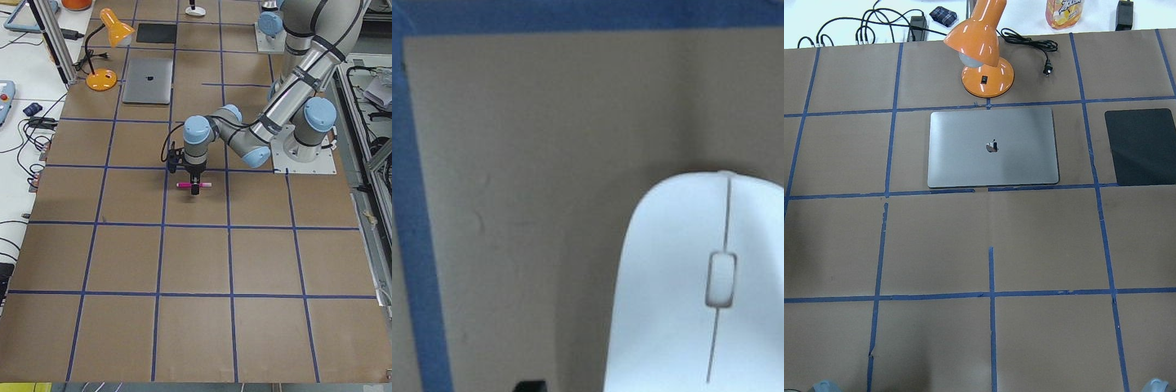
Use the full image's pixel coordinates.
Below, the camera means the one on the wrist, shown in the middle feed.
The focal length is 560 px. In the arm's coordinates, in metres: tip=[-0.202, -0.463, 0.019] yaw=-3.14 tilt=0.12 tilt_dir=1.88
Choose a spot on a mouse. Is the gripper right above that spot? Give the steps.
Mouse: at (712, 321)
Where the gripper would land: (711, 379)
Error right in the picture ≈ 0.000 m
Error up in the picture ≈ 0.019 m
Picture right, in the arm's axes = (cos(yaw), sin(yaw)) = (cos(-3.14), sin(-3.14)) = (-1.000, -0.002)
Picture up, in the arm's axes = (-sin(yaw), cos(yaw)) = (0.002, -1.000)
Move = error right × picture right + error up × picture up = 0.000 × (-1.000, -0.002) + 0.019 × (0.002, -1.000) = (0.000, -0.019) m
New position = tip + move = (-0.202, -0.463) + (0.000, -0.019) = (-0.202, -0.482) m
Distance to move = √(0.000² + (-0.019)²) = 0.019 m
Lined up (within 0.02 m)? 0.019 < 0.02, so yes
